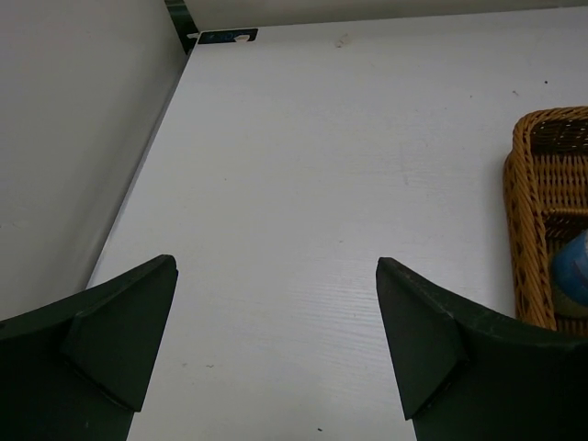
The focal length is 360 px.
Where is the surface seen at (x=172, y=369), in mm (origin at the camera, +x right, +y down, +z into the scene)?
(-123, 156, 385)

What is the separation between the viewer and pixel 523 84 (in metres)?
0.469

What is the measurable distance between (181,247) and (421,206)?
29.5cm

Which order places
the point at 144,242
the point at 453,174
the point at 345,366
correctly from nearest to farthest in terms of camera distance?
the point at 345,366 < the point at 453,174 < the point at 144,242

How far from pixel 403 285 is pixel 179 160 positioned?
46.8 cm

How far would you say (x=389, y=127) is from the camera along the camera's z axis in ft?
1.570

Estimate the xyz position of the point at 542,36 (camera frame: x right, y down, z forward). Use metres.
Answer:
(0.357, -0.263, 0.499)

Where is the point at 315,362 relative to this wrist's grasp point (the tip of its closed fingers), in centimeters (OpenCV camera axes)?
(3.4, 12.2, 21.1)

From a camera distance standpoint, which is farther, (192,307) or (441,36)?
(441,36)

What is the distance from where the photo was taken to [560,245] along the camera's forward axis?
360 millimetres

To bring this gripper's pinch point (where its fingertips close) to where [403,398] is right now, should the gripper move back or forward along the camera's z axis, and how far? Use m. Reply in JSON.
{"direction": "back", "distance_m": 0.036}

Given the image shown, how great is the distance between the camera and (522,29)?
0.511 metres

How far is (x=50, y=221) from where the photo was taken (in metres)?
0.447

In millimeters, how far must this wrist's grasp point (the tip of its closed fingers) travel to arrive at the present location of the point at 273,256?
275

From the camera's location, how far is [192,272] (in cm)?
43.5

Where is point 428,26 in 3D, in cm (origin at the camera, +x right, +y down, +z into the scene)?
(21.9, -30.7, 55.3)

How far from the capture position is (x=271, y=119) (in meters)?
0.525

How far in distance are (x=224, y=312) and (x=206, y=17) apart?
55.1cm

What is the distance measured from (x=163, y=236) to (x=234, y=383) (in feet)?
0.683

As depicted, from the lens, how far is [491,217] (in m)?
0.395

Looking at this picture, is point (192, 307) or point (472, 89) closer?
point (192, 307)

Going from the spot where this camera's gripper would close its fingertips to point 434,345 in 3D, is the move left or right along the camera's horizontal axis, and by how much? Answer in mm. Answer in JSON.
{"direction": "right", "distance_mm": 42}

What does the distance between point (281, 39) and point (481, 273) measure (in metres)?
0.481

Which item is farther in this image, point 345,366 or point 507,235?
point 507,235

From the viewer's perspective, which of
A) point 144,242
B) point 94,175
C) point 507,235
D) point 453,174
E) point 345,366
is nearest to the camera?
point 345,366

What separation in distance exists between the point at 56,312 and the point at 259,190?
391 millimetres

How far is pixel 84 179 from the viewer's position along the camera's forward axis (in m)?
0.492
